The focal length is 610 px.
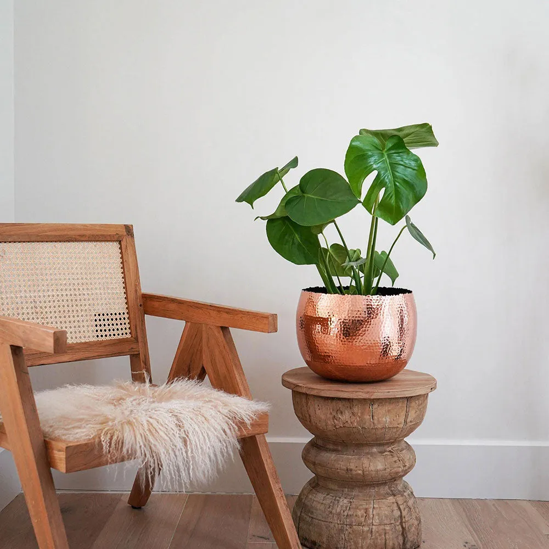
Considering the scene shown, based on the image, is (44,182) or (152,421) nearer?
(152,421)

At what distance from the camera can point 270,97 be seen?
77.5 inches

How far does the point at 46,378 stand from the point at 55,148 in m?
0.75

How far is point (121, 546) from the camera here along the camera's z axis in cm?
158

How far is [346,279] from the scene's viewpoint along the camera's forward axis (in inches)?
79.4

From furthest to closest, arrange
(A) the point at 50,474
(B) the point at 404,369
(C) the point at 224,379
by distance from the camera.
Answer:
(B) the point at 404,369 → (C) the point at 224,379 → (A) the point at 50,474

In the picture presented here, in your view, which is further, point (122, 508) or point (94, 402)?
point (122, 508)

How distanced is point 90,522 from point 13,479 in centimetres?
35

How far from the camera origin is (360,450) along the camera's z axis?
4.92 ft

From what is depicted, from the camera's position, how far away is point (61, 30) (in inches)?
77.4

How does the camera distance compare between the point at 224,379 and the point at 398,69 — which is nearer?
the point at 224,379

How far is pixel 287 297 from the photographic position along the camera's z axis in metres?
1.99

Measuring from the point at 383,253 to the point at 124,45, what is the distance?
1.08 metres

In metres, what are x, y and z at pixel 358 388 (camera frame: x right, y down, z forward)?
(0.20, 0.27, 1.45)

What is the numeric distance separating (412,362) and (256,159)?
2.73ft

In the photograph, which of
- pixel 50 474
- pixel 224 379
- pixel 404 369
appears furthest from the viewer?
pixel 404 369

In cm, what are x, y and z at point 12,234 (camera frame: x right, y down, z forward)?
(-66, -10, 155)

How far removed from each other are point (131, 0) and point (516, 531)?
197 centimetres

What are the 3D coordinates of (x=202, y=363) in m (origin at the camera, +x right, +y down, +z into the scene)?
(-0.18, 0.22, 1.54)

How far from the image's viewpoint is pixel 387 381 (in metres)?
1.53

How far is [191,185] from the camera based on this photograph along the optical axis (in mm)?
1990

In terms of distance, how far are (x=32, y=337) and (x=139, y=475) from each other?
0.79 meters

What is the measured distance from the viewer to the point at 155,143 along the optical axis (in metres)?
1.98
